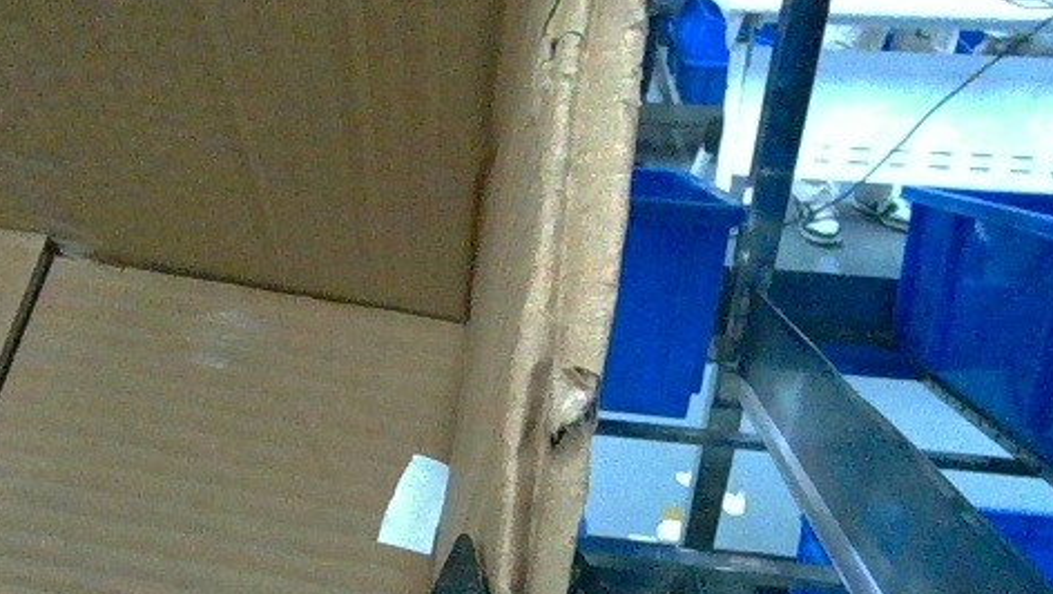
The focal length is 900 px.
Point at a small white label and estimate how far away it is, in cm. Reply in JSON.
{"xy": [411, 514], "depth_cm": 27.3}
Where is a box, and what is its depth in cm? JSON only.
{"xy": [293, 72], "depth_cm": 21.1}
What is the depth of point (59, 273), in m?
0.310
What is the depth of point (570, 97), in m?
0.095
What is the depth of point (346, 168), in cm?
24.1
